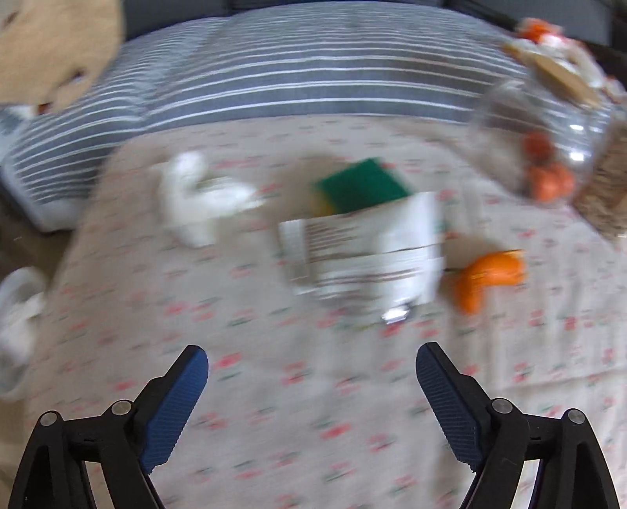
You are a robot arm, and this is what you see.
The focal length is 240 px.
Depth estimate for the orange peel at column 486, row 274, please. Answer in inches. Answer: roughly 6.3 in
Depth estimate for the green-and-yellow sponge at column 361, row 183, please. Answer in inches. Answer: roughly 7.8 in
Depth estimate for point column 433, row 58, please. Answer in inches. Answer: roughly 9.9 in
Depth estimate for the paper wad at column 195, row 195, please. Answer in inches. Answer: roughly 7.9 in
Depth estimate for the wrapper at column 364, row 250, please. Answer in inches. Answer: roughly 6.2 in
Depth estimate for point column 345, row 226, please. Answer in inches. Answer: roughly 6.4 in
